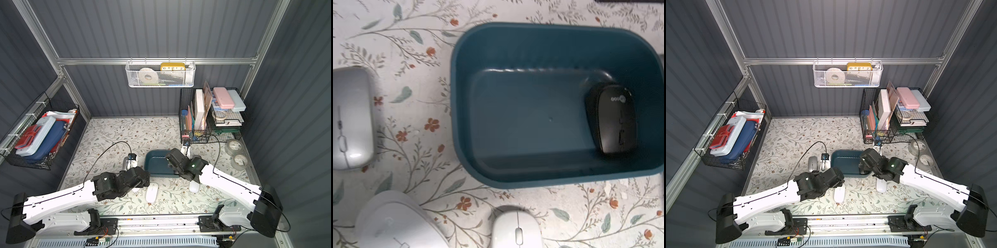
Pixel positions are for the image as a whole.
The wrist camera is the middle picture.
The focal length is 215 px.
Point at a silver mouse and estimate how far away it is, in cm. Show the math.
Location: (344, 118)
Edges: (339, 67), (347, 169)
Size in the image = sqrt((347 - 339)**2 + (169 - 67)**2) = 102 px
True size ~ 10.6 cm
Depth = focal length * true size / size in the image = 215 * 10.6 / 102 = 22.3 cm
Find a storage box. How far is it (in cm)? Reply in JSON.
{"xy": [559, 170], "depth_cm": 26.7}
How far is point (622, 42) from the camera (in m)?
0.267
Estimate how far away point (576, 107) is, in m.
0.293
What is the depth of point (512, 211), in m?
0.239
